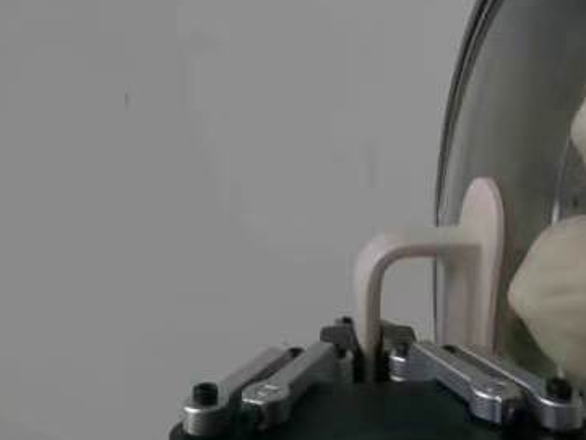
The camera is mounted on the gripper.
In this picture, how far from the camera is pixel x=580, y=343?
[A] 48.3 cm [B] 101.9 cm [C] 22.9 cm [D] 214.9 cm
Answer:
[C]
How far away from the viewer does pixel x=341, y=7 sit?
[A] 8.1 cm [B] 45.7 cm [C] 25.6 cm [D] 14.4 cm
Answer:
[B]
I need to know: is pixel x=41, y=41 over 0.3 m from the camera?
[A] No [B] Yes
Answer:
[B]
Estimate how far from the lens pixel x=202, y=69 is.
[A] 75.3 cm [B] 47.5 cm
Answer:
[B]
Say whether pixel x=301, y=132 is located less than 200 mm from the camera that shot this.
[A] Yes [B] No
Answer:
[B]
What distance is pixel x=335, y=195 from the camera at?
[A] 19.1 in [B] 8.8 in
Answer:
[A]
